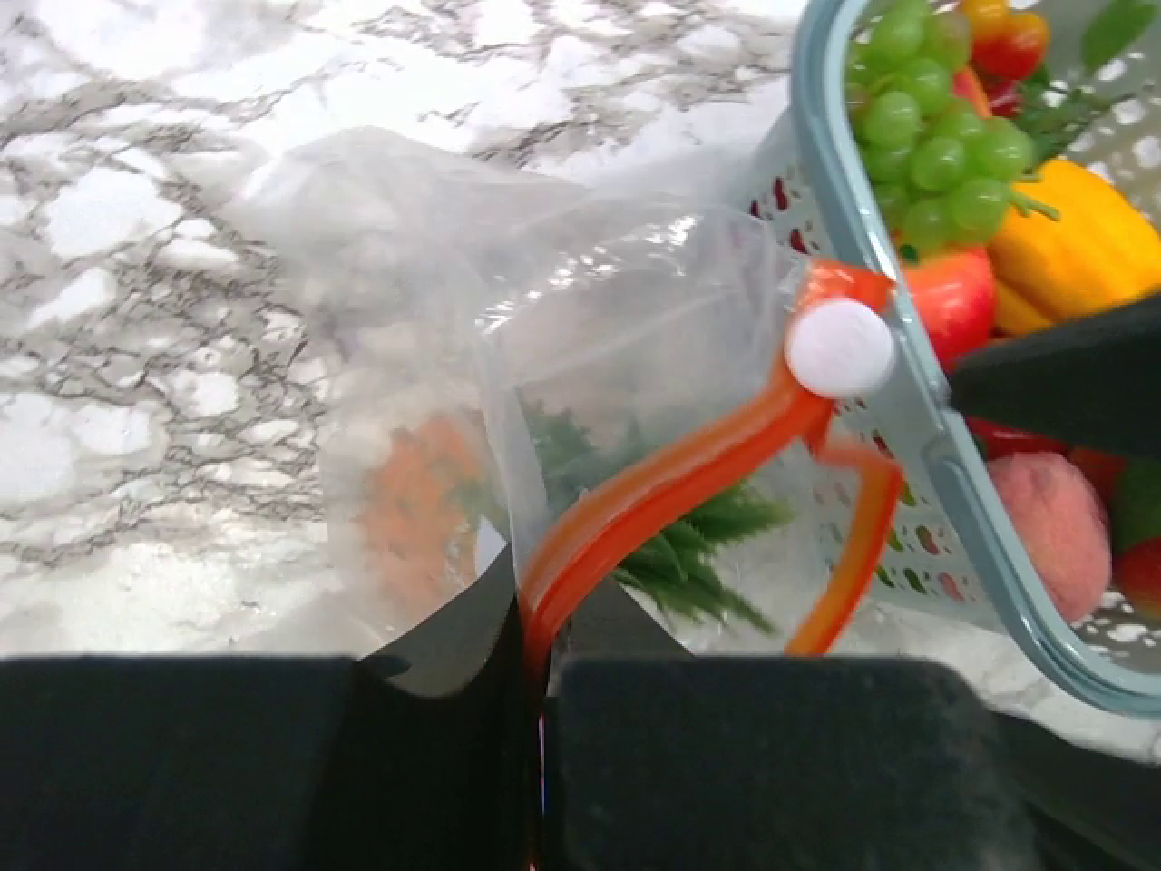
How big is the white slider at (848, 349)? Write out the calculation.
Actual size ~ 1.7 cm
Edges: (786, 349), (895, 349)
Size in the image = 895 - 786 = 109 px
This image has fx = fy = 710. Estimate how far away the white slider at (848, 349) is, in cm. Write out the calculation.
Depth = focal length * actual size / size in the image = 710 * 1.7 / 109 = 11.1 cm
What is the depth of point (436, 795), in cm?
5.0
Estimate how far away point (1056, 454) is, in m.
0.289
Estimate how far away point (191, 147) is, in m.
0.344
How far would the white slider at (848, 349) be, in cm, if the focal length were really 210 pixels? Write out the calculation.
Depth = focal length * actual size / size in the image = 210 * 1.7 / 109 = 3.3 cm
